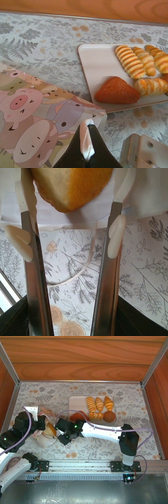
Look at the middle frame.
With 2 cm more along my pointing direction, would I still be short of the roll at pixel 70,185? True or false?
True.
